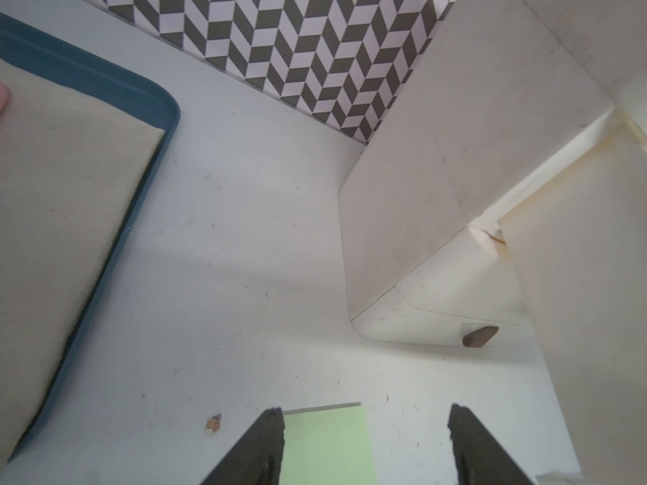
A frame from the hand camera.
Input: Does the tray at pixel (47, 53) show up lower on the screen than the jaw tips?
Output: no
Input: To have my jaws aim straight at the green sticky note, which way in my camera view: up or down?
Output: down
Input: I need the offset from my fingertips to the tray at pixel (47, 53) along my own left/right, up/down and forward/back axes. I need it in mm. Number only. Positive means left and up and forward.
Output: +266, +129, +225
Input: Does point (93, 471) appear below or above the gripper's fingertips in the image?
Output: below
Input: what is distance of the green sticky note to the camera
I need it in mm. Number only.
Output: 207
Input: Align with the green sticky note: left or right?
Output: left
